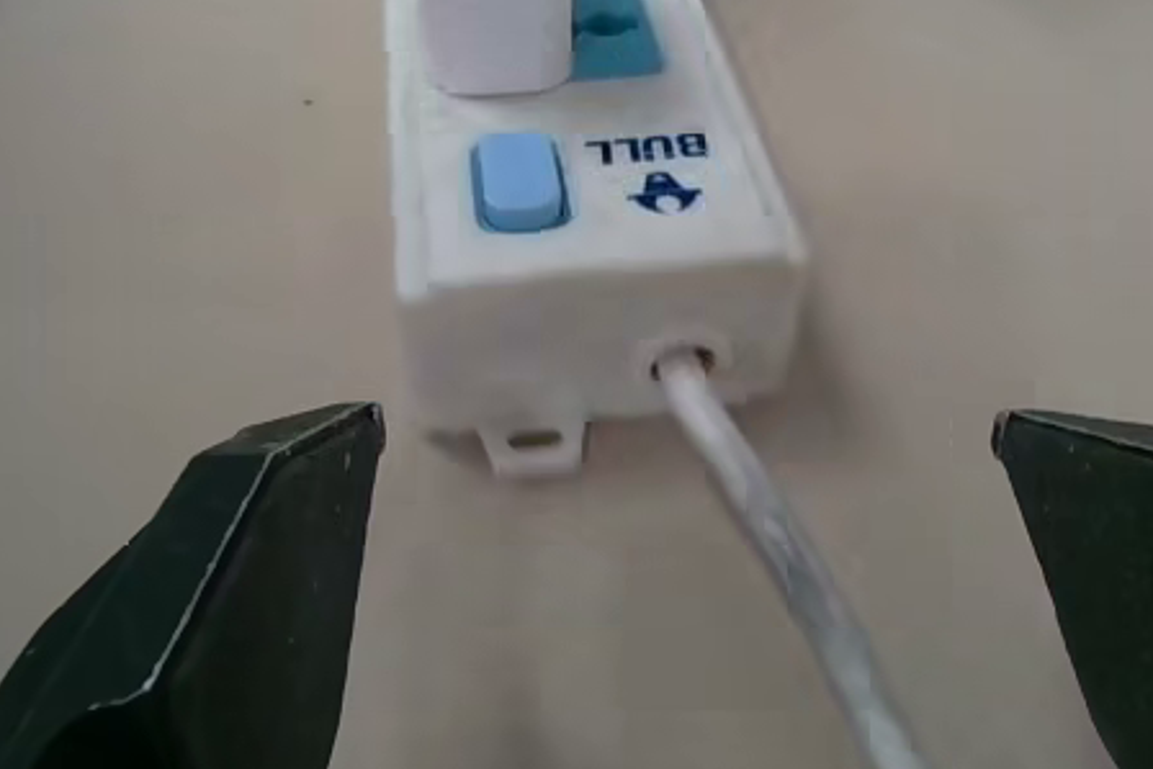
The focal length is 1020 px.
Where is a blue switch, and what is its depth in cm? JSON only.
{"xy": [516, 183], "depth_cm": 14.4}
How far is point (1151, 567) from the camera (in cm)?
7.8
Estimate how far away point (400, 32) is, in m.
0.17
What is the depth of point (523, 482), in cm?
16.0
